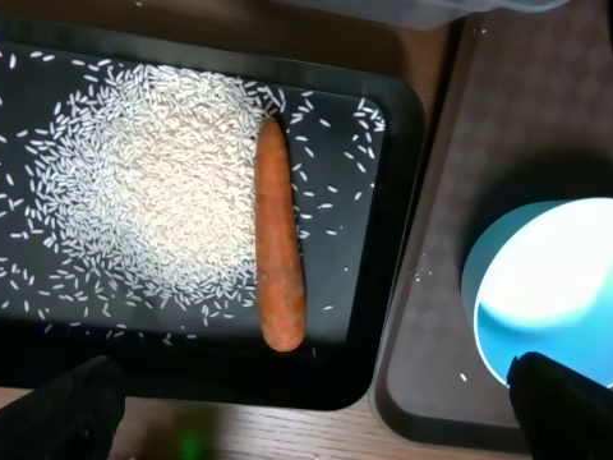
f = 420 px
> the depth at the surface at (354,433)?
0.292 meters.
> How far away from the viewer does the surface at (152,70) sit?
0.220 meters.
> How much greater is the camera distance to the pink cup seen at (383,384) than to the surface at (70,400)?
Not found.
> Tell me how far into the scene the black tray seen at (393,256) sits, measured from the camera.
0.234 meters.
